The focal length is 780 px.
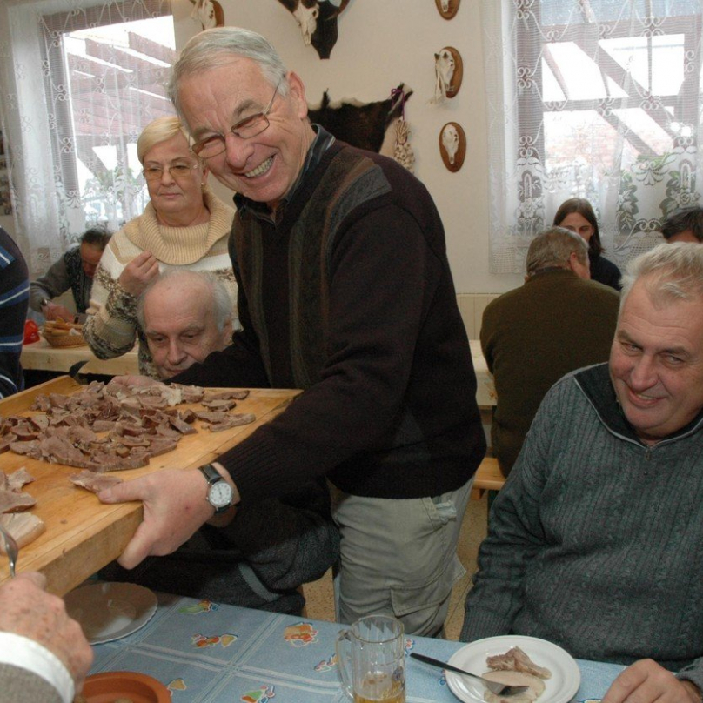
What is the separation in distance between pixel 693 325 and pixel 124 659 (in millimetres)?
1165

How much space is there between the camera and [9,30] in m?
5.70

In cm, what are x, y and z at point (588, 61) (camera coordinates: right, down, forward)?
(132, -161, 435)

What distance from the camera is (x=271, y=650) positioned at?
1353 millimetres

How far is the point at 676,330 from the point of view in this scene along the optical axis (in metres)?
1.39

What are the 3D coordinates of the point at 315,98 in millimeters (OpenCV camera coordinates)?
(-233, -1631, 5047)

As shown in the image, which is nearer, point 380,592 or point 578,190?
point 380,592

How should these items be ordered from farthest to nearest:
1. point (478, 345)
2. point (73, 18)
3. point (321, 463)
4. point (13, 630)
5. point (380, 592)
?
point (73, 18)
point (478, 345)
point (380, 592)
point (321, 463)
point (13, 630)

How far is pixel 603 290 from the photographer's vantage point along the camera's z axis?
293cm

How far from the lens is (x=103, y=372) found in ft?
13.5

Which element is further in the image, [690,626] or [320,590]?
[320,590]

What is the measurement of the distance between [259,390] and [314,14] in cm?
386

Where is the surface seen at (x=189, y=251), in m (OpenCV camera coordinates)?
(-0.54, -0.34, 2.62)

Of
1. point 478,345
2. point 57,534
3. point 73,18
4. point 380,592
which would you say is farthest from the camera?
point 73,18

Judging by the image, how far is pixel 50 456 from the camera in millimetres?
1291

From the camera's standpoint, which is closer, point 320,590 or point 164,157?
point 164,157

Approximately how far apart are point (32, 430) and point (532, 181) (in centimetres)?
371

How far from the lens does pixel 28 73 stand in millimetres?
5746

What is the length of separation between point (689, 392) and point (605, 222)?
3.29 metres

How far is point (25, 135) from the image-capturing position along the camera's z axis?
5820 millimetres

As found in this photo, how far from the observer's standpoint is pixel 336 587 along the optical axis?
6.03 feet

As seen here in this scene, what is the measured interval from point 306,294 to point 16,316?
0.96 metres

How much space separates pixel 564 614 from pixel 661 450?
35 cm
